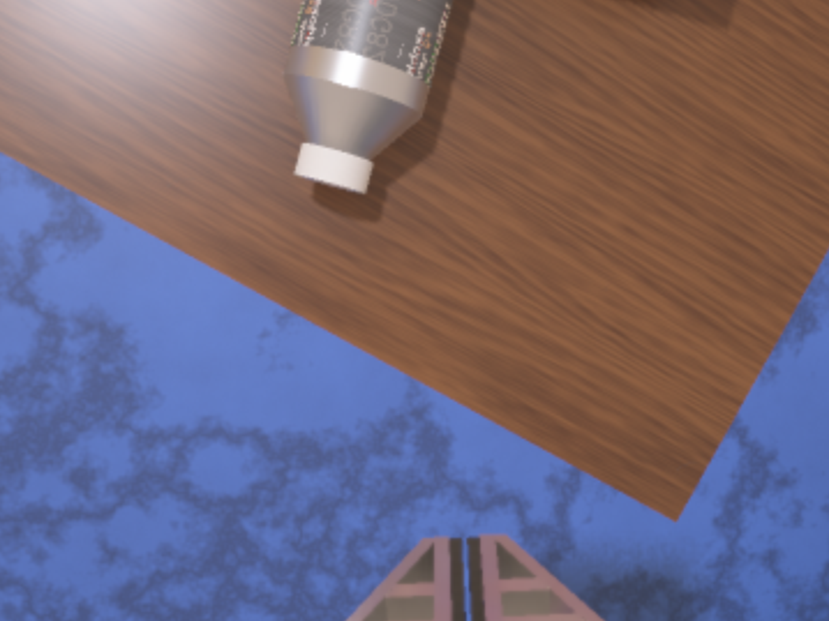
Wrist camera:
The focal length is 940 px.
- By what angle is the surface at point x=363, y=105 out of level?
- around 36°
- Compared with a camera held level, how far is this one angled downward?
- around 81°
